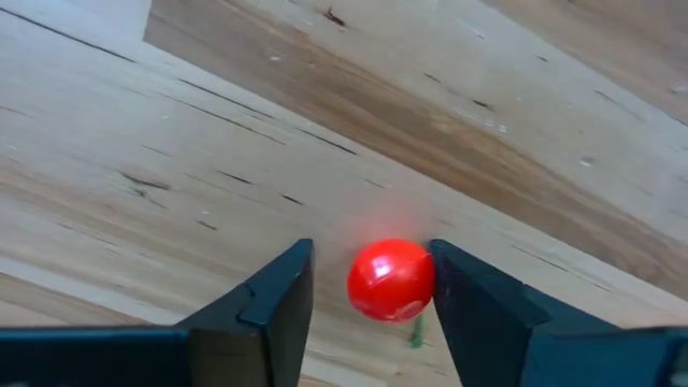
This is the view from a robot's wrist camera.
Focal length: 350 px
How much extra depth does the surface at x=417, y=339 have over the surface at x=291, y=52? 33mm
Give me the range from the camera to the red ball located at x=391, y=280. 91mm
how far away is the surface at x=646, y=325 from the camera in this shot 111mm
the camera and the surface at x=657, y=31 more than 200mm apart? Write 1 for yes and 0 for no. 0
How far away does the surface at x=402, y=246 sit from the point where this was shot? 97mm
